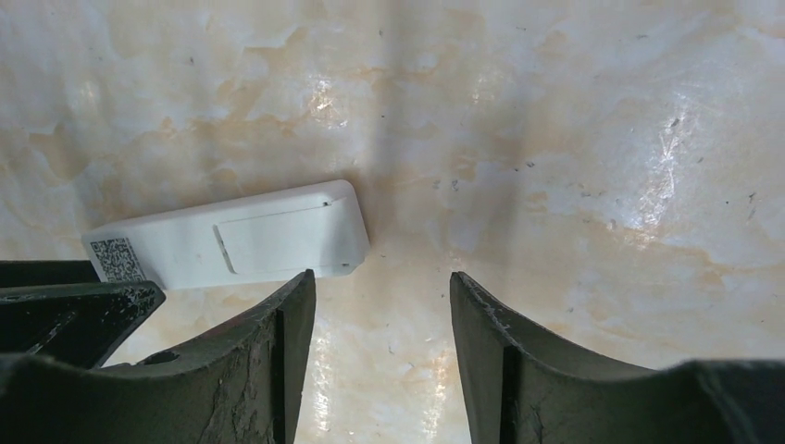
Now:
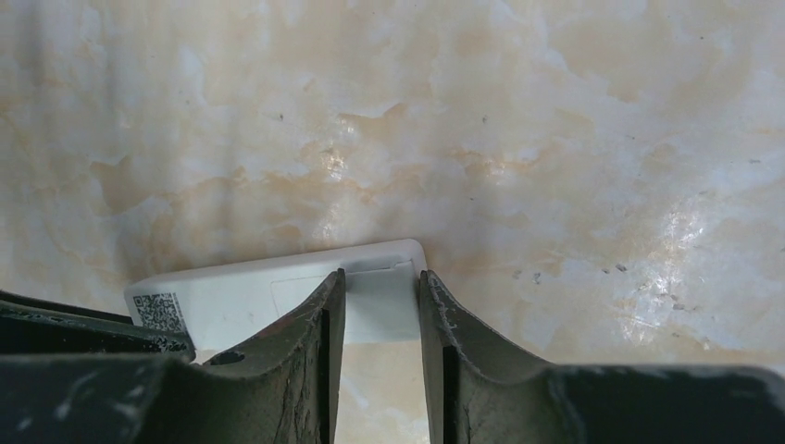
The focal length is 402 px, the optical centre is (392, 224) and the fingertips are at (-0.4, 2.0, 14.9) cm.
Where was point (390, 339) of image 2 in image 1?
[335, 274]
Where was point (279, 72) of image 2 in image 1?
[178, 13]
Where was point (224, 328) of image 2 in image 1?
[177, 269]
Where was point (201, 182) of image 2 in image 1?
[134, 139]
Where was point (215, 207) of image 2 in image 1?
[153, 162]
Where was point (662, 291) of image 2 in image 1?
[569, 181]
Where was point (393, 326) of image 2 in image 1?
[335, 259]
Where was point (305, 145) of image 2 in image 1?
[219, 86]
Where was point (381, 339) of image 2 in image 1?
[327, 273]
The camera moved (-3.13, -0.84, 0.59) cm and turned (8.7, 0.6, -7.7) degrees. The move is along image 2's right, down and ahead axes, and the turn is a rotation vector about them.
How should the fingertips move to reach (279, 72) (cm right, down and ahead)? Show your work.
Same point in image 1: (178, 13)
Lens distortion: small
With the camera's turn undone = (178, 13) rotated by (-8.7, -0.6, 7.7) degrees = (212, 60)
Disparity in x = 212 - 279 = -67 px
Pixels from centre = 212 - 392 = -180 px
Depth = (focal length · move right - pixels from centre · move ahead) / disparity = (402 · (-3.13) - (-180) · 0.59) / (-67) = (-1258.26 - (-106.2)) / (-67) = -1152.06 / (-67) = 17.2 cm
Right of the camera = (x - centre x) · depth / focal length = (279 - 392) · 17.2 / 402 = -4.8 cm
Down from the camera = (y - centre y) · depth / focal length = (72 - 224) · 17.2 / 402 = -6.5 cm
From the fingertips = (right, down, depth) - fingertips = (-4.8, -6.5, 17.2) - (-0.4, 2.0, 14.9) = (-4.4, -8.5, 2.3) cm
Would closing now pinch that exact spot? no
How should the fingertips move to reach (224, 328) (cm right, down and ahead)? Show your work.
Same point in image 1: (177, 269)
Lens distortion: small
With the camera's turn undone = (177, 269) rotated by (-8.7, -0.6, 7.7) degrees = (158, 302)
Disparity in x = 158 - 224 = -66 px
Pixels from centre = 158 - 392 = -234 px
Depth = (focal length · move right - pixels from centre · move ahead) / disparity = (402 · (-3.13) - (-234) · 0.59) / (-66) = (-1258.26 - (-138.06)) / (-66) = -1120.2 / (-66) = 17.0 cm
Right of the camera = (x - centre x) · depth / focal length = (224 - 392) · 17.0 / 402 = -7.1 cm
Down from the camera = (y - centre y) · depth / focal length = (328 - 224) · 17.0 / 402 = 4.4 cm
From the fingertips = (right, down, depth) - fingertips = (-7.1, 4.4, 17.0) - (-0.4, 2.0, 14.9) = (-6.7, 2.4, 2.1) cm
Would closing now pinch that exact spot? no
